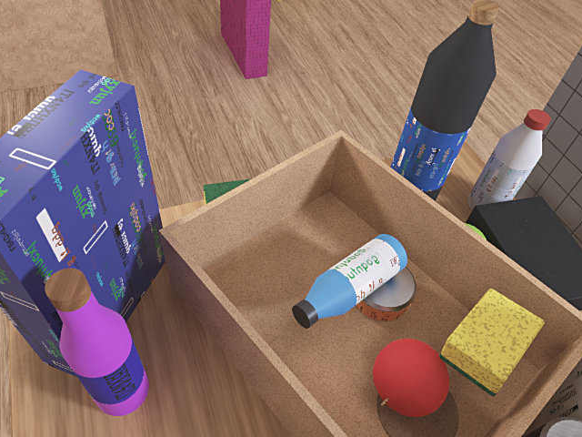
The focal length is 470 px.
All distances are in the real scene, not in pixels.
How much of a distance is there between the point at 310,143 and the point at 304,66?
556mm

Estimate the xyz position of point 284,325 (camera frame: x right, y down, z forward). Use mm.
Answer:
(-9, 138, 611)

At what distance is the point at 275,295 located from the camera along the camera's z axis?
2.093 feet

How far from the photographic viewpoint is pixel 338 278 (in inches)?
21.67

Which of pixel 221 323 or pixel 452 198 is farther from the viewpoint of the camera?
pixel 452 198

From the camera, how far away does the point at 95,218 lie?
0.454 meters

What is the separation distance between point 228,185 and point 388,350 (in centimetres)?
33.7

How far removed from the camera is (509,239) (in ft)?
2.217

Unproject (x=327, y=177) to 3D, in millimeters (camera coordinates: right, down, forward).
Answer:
(57, -62, 734)

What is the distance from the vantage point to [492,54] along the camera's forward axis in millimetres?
582

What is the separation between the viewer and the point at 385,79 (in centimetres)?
229.1

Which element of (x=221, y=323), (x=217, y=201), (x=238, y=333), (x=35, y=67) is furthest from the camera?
(x=35, y=67)

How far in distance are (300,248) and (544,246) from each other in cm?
34.4

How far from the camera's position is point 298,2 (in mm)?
2708

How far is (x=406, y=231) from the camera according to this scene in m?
0.668

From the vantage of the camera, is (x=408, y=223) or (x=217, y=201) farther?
(x=408, y=223)

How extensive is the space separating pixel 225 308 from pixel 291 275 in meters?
0.184

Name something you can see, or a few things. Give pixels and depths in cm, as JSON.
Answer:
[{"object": "box", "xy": [542, 248], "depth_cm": 67.0}, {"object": "bottle", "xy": [351, 280], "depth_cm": 55.2}]
